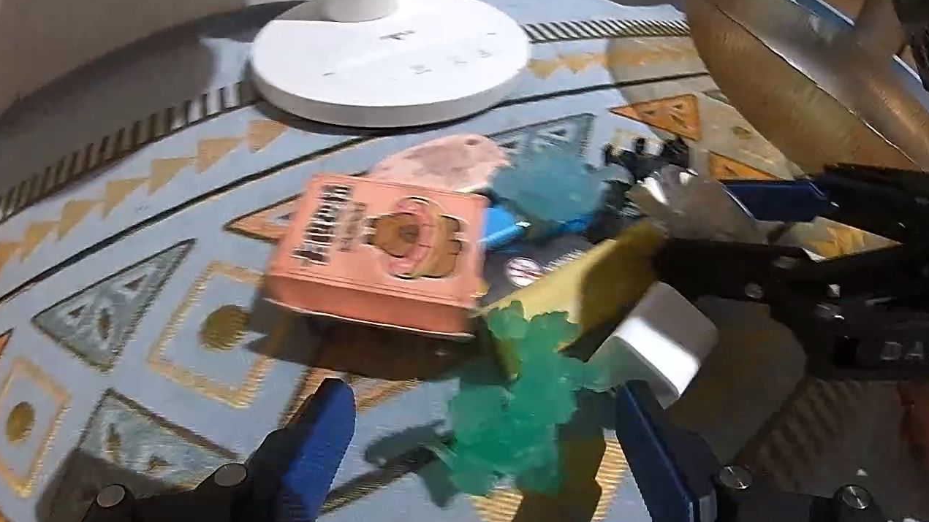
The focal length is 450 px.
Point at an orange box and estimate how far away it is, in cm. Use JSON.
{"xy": [381, 250], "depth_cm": 11.6}
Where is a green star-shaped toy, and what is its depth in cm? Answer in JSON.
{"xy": [517, 417], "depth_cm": 10.3}
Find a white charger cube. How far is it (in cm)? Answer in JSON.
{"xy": [660, 339], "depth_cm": 11.8}
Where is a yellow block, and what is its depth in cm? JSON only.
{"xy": [584, 285], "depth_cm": 13.7}
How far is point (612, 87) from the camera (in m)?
0.249
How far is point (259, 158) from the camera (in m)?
0.175
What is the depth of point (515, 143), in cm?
20.1
